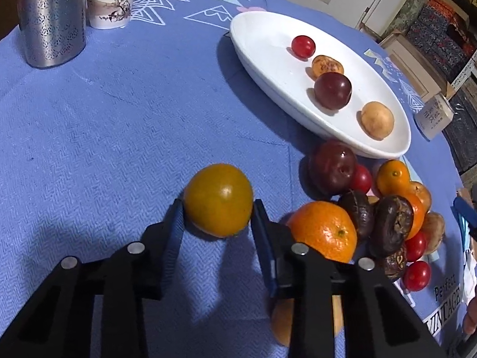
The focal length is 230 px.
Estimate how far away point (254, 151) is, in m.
0.17
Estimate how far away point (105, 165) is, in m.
0.13
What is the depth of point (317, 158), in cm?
14.8
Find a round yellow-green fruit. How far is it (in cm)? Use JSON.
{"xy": [218, 198], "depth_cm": 10.2}
